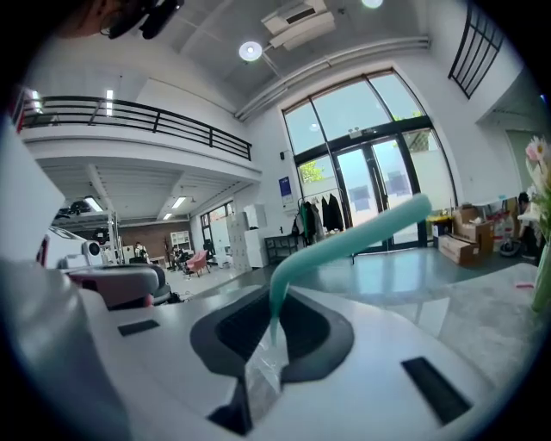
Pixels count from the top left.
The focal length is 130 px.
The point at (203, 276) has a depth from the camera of 3.6 m.
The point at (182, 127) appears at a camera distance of 2.1 m.
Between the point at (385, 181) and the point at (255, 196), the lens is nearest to the point at (385, 181).
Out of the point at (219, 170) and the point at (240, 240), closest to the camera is the point at (219, 170).
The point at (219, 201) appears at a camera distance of 4.6 m.
